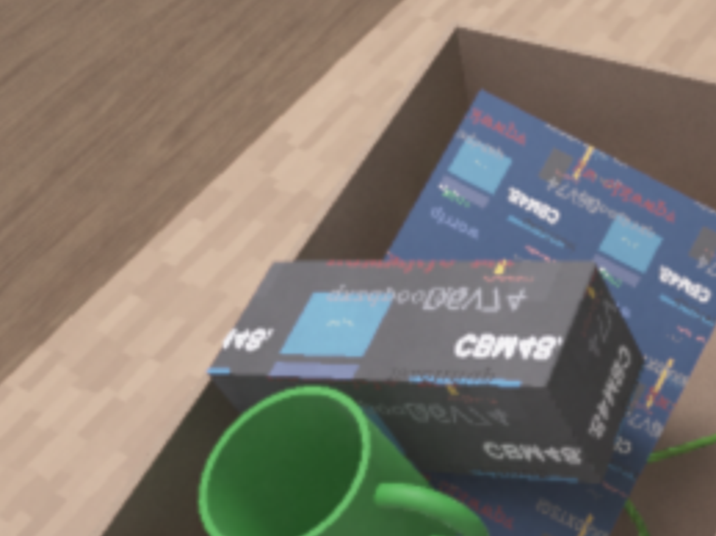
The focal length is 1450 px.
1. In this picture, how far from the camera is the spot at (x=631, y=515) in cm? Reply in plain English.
Roughly 80.4 cm.
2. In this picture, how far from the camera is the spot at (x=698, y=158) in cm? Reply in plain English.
Roughly 83.9 cm.
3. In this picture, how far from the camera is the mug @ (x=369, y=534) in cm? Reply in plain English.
Roughly 61.2 cm.
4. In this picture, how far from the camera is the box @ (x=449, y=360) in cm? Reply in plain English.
Roughly 62.9 cm.
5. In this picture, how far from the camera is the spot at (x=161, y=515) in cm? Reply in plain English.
Roughly 70.5 cm.
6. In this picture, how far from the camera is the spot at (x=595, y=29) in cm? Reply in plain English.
Roughly 109.7 cm.
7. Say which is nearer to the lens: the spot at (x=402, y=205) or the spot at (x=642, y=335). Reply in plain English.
The spot at (x=642, y=335) is the nearer one.
